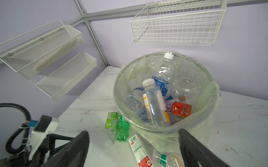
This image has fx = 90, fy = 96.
What left-right shift would put the TCP in line with the crinkled pale-green liner seen at [210, 94]?
(a) right: 7 inches
(b) left: 7 inches
a

From the tips of the fingers, how far forward along the approach axis is the crinkled pale-green liner seen at [210, 94]?
(a) 7 inches
(b) 4 inches
b

